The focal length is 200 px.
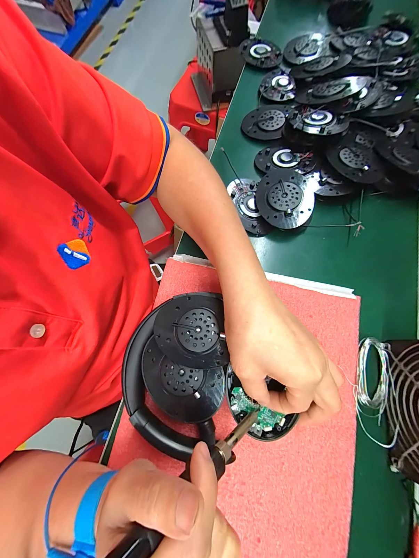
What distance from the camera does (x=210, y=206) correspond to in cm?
19.5

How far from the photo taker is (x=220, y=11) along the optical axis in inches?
21.74

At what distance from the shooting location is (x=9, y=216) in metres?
0.14

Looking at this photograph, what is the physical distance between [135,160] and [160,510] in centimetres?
25.1

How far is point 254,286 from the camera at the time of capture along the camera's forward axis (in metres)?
0.16

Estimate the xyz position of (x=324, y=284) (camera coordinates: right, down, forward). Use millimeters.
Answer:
(141, 7, 252)

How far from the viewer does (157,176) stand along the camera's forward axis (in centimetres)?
23.2

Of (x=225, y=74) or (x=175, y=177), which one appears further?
(x=225, y=74)

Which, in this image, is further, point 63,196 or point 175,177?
point 175,177

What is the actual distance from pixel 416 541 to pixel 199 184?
37.8 centimetres

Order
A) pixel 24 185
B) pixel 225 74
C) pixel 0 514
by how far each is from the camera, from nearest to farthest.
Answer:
pixel 24 185, pixel 0 514, pixel 225 74

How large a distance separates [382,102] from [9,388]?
0.54 m

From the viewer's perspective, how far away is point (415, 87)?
34.1 cm

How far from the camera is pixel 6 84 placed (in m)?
0.12

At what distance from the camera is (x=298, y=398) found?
0.493 ft

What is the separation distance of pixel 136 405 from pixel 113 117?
0.847 ft

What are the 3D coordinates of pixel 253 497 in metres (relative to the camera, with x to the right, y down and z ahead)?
(0.041, 0.204, 0.185)

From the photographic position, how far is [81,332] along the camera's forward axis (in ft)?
0.70

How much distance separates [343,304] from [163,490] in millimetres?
238

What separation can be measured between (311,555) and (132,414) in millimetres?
197

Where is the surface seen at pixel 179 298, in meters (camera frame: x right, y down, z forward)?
(-0.031, 0.021, 0.212)

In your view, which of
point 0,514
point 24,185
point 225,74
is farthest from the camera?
point 225,74
